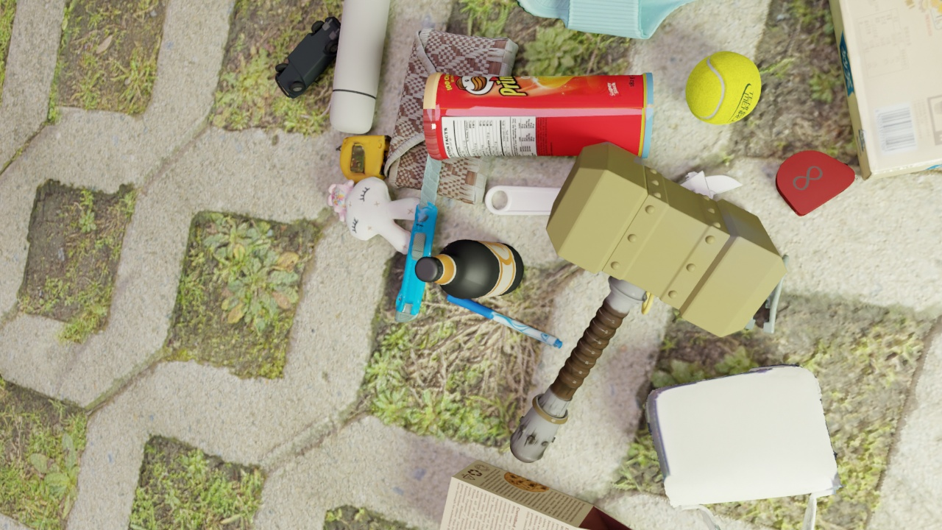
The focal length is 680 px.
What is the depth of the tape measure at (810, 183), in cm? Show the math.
Edge pixels: (787, 203), (848, 165)
Real size ≈ 6.6 cm
Size in pixels = sqrt((848 - 787)^2 + (203 - 165)^2) = 72 px
Distance from the camera = focal length * real size / size in pixels = 680 * 6.6 / 72 = 62.3 cm
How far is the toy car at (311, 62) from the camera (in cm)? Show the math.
Edge pixels: (340, 22), (281, 89)
Real size ≈ 11.0 cm
Size in pixels = sqrt((340 - 281)^2 + (89 - 22)^2) = 89 px
Distance from the camera = focal length * real size / size in pixels = 680 * 11.0 / 89 = 84.0 cm
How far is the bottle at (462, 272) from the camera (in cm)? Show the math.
Edge pixels: (414, 269), (523, 269)
Real size ≈ 10.8 cm
Size in pixels = 523 - 414 = 109 px
Distance from the camera = focal length * real size / size in pixels = 680 * 10.8 / 109 = 67.4 cm
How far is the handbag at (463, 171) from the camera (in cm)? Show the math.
Edge pixels: (480, 37), (442, 196)
Real size ≈ 18.3 cm
Size in pixels = sqrt((480 - 442)^2 + (196 - 37)^2) = 163 px
Distance from the camera = focal length * real size / size in pixels = 680 * 18.3 / 163 = 76.3 cm
